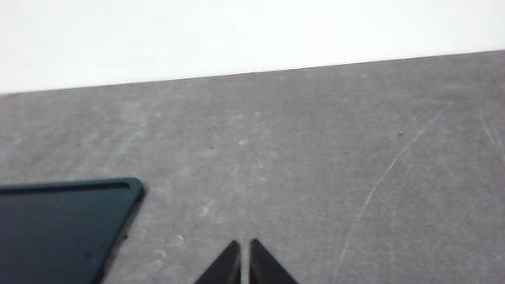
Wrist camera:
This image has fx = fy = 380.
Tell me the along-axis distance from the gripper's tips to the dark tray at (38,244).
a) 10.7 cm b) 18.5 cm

b) 18.5 cm

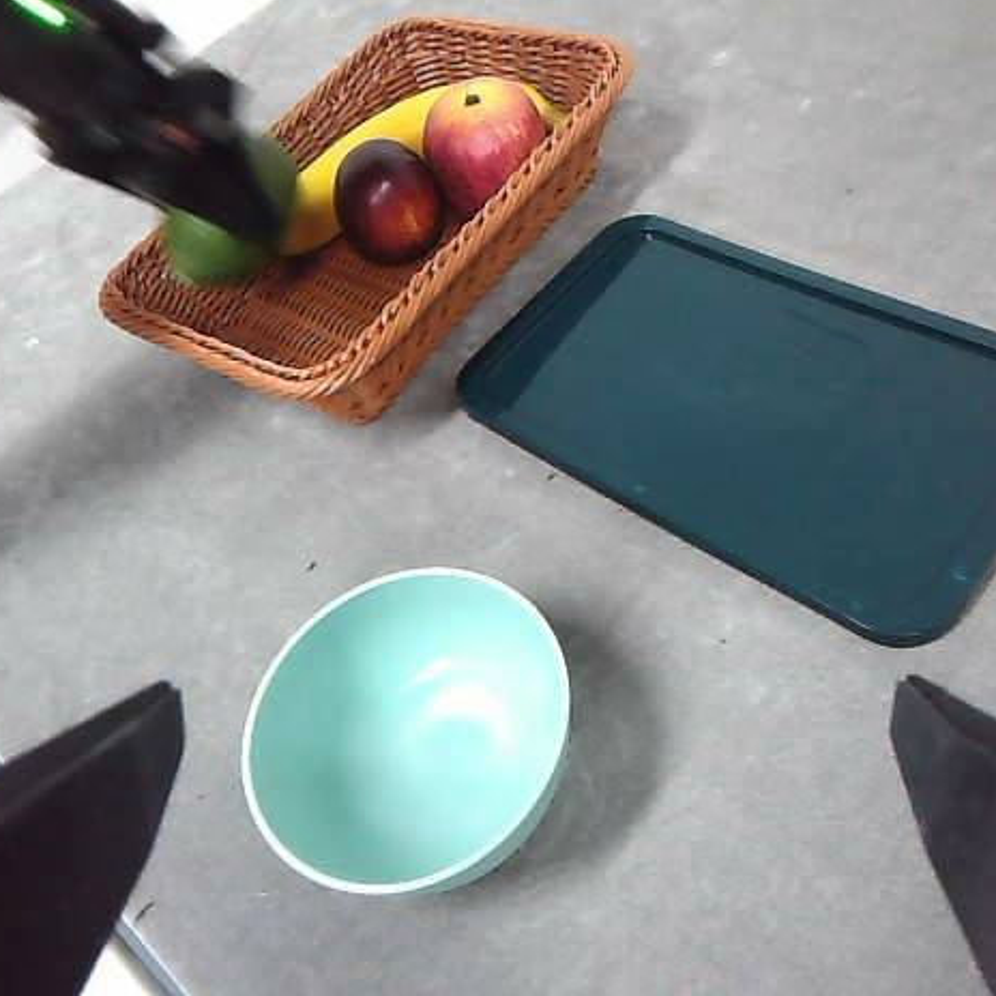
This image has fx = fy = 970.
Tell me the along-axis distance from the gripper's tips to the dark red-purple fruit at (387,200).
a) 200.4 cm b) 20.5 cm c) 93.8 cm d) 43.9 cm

d) 43.9 cm

